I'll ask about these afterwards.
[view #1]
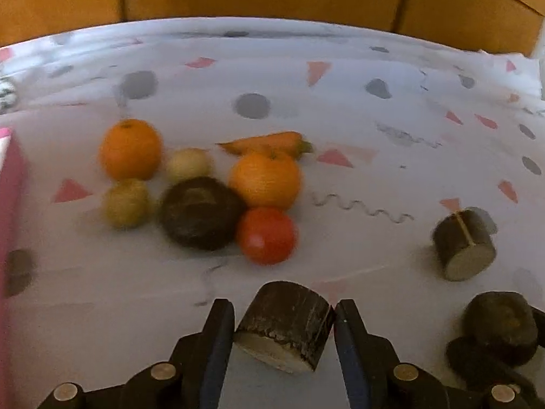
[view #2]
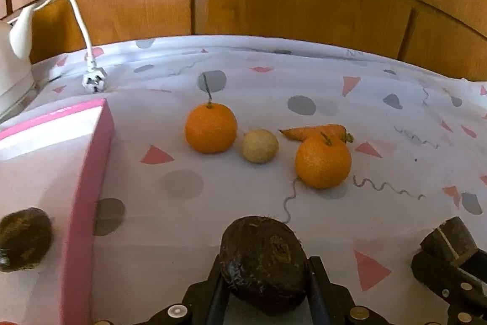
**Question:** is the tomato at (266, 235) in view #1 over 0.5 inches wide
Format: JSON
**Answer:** {"estimate": true}

